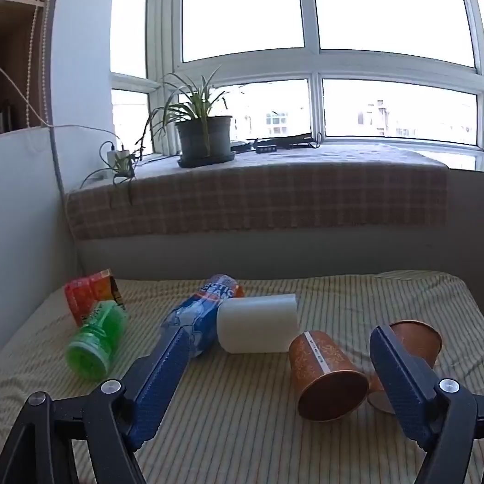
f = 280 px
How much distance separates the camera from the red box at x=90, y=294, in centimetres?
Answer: 36.9cm
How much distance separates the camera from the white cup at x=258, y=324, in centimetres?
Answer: 31.1cm
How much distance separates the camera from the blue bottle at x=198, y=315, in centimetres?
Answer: 33.0cm
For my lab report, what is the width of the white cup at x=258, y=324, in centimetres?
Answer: 9.5cm
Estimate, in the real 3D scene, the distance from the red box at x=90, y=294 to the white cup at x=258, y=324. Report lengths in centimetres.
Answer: 27.9cm
